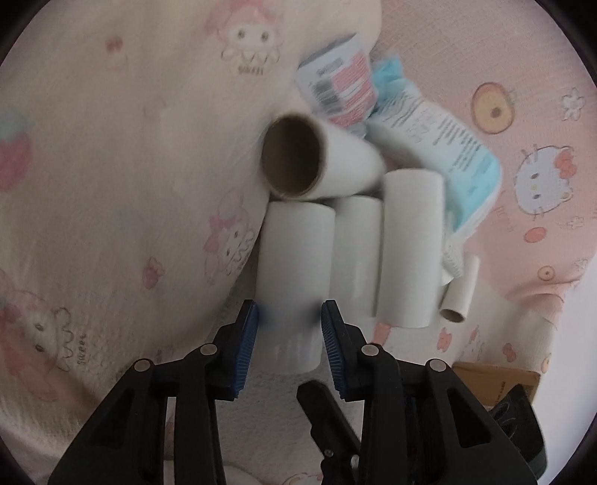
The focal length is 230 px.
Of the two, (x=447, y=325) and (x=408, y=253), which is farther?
(x=447, y=325)

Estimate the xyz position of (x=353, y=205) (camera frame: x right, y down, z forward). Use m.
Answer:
(0.039, -0.028, 0.149)

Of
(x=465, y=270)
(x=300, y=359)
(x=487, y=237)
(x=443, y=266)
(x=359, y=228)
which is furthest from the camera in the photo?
(x=487, y=237)

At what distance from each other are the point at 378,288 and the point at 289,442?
168mm

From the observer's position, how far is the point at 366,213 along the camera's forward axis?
150 millimetres

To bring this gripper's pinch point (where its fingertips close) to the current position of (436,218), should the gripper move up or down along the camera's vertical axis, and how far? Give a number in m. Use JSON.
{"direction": "up", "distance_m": 0.054}

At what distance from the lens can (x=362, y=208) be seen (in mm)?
149

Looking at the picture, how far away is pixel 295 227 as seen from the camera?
4.91 inches

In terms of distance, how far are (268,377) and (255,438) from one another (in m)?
0.067

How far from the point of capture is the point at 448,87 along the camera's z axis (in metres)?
0.158

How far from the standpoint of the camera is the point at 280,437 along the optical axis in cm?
15.5

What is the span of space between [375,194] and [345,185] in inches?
1.97

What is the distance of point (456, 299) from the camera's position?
0.872 ft

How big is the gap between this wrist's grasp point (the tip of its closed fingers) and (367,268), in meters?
0.056

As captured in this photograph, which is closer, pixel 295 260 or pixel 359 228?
pixel 295 260

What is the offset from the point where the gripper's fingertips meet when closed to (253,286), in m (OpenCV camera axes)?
(-0.029, -0.008, 0.022)

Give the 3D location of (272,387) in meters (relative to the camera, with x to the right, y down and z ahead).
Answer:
(-0.018, 0.110, 0.156)

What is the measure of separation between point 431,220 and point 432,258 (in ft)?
0.084

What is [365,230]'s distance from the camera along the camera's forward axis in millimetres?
150

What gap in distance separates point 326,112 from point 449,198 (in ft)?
0.401

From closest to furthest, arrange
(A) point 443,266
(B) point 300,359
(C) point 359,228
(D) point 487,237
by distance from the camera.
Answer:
(B) point 300,359, (C) point 359,228, (A) point 443,266, (D) point 487,237

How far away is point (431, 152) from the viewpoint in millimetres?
156

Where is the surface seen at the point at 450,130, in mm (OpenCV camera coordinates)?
(137, -103, 151)

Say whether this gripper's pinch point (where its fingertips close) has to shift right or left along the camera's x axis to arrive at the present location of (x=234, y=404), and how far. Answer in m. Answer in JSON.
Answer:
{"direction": "left", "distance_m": 0.047}

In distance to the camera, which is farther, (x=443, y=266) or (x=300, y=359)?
(x=443, y=266)

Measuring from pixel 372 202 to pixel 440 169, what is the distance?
74mm

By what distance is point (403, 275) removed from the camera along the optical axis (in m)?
0.139
